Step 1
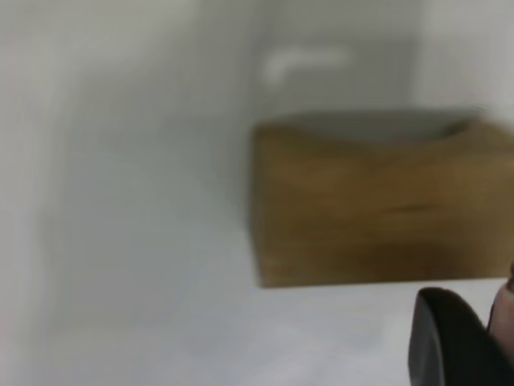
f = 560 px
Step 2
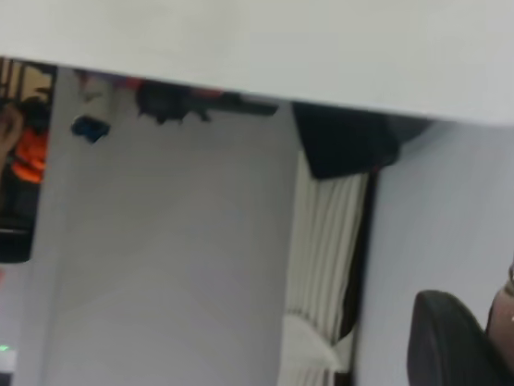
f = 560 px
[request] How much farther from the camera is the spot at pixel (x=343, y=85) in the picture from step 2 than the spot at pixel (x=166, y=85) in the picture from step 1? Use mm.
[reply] 407 millimetres
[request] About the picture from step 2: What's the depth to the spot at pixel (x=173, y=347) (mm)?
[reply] 1441 millimetres
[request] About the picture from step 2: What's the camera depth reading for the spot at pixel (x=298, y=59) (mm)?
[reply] 503 millimetres
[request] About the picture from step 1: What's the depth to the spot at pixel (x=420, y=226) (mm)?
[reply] 140 millimetres
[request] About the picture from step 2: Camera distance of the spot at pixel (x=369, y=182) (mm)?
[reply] 1197 millimetres
